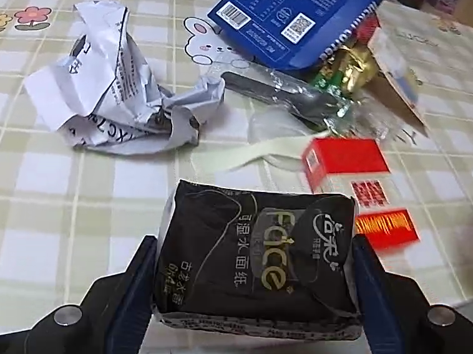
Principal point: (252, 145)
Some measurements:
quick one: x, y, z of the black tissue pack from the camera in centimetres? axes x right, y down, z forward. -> (0.1, 3.4, 10.8)
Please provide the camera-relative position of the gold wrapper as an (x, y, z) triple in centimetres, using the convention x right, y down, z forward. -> (8.6, -6.5, 32.8)
